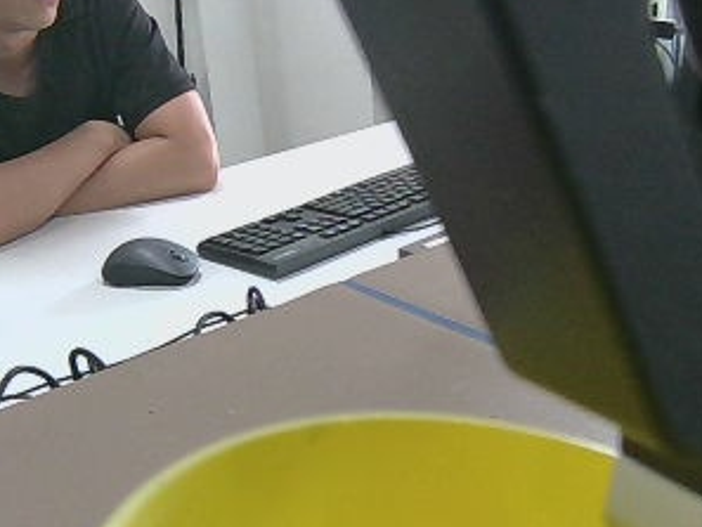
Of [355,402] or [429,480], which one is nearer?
[429,480]

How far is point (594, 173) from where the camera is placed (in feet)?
0.349

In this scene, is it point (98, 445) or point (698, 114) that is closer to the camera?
point (698, 114)

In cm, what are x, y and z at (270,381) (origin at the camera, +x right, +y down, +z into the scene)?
(-5.2, 7.6, 70.7)

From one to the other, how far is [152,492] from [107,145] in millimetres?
1376

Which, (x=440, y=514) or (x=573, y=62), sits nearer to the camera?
(x=573, y=62)

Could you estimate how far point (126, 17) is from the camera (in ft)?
4.892

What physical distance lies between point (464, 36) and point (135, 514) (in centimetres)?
5.7

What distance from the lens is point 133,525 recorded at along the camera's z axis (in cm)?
11.0

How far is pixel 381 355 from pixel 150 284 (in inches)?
19.16

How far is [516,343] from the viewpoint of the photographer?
0.424ft

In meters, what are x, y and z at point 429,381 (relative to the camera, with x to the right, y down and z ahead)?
(0.049, 0.075, 0.688)

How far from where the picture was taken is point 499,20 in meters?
0.101

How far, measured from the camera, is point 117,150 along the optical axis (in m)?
1.459

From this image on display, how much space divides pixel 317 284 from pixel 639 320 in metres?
1.014

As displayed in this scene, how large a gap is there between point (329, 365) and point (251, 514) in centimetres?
60.1

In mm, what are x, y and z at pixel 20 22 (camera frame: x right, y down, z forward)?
(-399, -290, 1355)

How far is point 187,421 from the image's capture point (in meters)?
0.664

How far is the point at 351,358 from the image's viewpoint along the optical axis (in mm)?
728

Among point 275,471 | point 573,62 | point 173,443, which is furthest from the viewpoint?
point 173,443

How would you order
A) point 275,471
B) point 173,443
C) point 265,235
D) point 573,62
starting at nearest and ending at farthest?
point 573,62 < point 275,471 < point 173,443 < point 265,235

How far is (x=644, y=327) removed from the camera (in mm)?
111

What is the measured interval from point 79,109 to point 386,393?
914 millimetres
